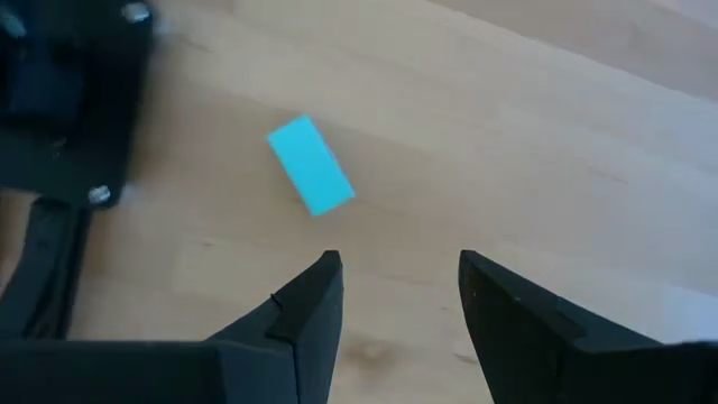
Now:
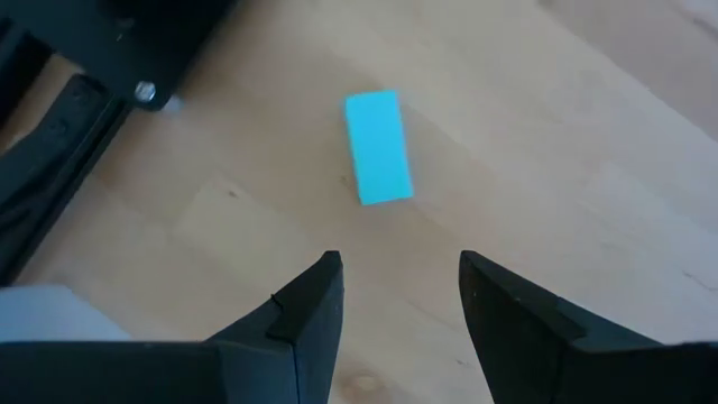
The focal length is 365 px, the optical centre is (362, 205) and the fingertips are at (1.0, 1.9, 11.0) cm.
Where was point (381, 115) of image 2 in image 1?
[304, 137]
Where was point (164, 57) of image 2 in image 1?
[102, 157]
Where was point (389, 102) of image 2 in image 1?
[307, 124]
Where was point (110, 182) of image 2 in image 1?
[102, 272]
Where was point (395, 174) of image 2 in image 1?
[333, 181]
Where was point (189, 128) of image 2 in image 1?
[148, 205]
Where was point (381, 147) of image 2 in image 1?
[311, 164]
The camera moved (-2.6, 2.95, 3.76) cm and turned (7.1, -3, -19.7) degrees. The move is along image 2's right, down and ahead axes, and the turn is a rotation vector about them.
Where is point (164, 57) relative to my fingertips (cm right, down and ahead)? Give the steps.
Match in image 1: (102, 157)
Lens distortion: small
With the camera's turn undone = (102, 157) rotated by (-7.1, 3, 19.7) degrees = (157, 126)
Disparity in y = 126 - 57 = 69 px
Pixels from centre = 126 - 205 = -79 px
Depth = (focal length * move down - pixels from centre * move ahead) / disparity = (365 * 2.95 - (-79) * 3.76) / 69 = (1076.75 - (-297.04)) / 69 = 1373.79 / 69 = 19.9 cm
Right of the camera ≈ -10.9 cm
Down from the camera ≈ -8.2 cm
Offset = (right, down, depth) - fingertips = (-10.9, -8.2, 19.9) - (1.0, 1.9, 11.0) = (-11.9, -10.1, 8.9) cm
Is that point where the fingertips would close? no
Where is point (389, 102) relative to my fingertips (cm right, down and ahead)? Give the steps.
Match in image 1: (307, 124)
Lens distortion: small
With the camera's turn undone = (307, 124) rotated by (-7.1, 3, 19.7) degrees = (349, 160)
Disparity in y = 160 - 102 = 58 px
Pixels from centre = 160 - 205 = -45 px
Depth = (focal length * move down - pixels from centre * move ahead) / disparity = (365 * 2.95 - (-45) * 3.76) / 58 = (1076.75 - (-169.2)) / 58 = 1245.95 / 58 = 21.5 cm
Right of the camera = (x - centre x) * depth / focal length = (389 - 362) * 21.5 / 365 = 1.6 cm
Down from the camera = (y - centre y) * depth / focal length = (102 - 205) * 21.5 / 365 = -6.1 cm
Offset = (right, down, depth) - fingertips = (1.6, -6.1, 21.5) - (1.0, 1.9, 11.0) = (0.6, -8.0, 10.5) cm
Is that point where the fingertips would close? no
